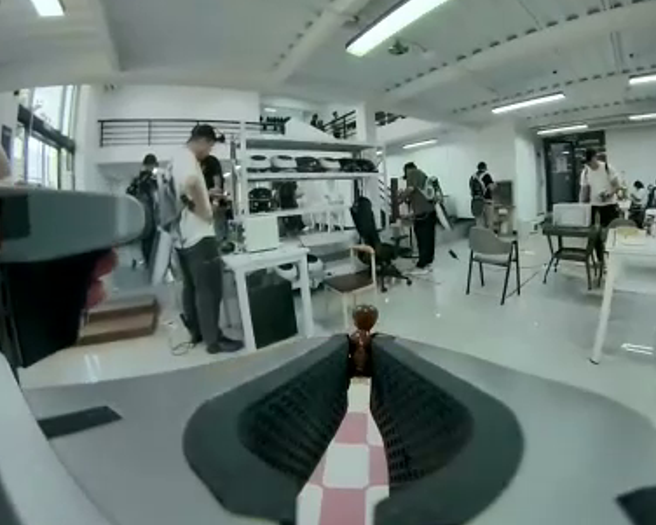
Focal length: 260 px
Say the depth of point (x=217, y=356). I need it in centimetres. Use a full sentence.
The camera sees point (x=217, y=356) at a depth of 211.2 centimetres.
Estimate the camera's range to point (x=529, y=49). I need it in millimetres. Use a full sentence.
From where the picture was taken, point (x=529, y=49) is about 1782 millimetres away.
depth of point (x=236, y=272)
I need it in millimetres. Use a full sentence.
From where the picture was taken, point (x=236, y=272) is about 1845 millimetres away.
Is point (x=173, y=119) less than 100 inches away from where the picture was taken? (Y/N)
N
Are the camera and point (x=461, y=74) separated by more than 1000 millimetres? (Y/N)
Y
